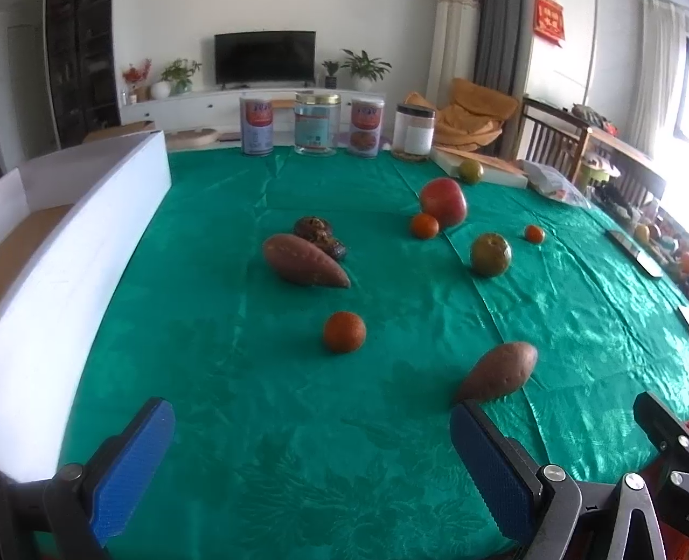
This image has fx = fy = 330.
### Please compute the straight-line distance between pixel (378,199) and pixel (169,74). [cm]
roughly 291.2 cm

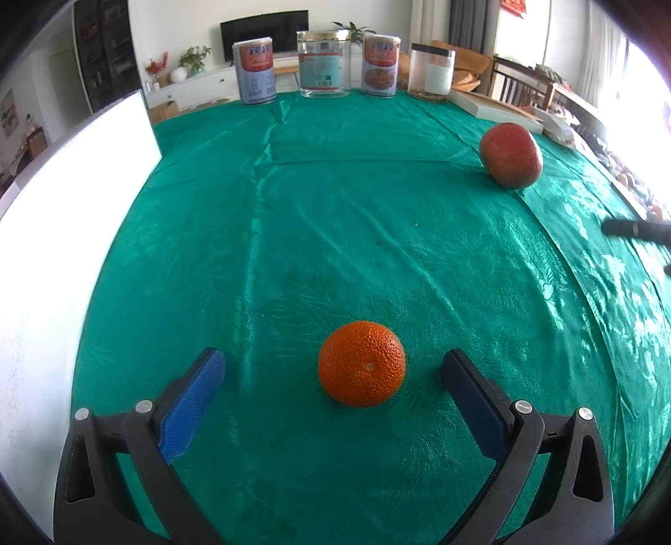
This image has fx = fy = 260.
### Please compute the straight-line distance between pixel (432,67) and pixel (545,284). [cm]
roughly 42.9 cm

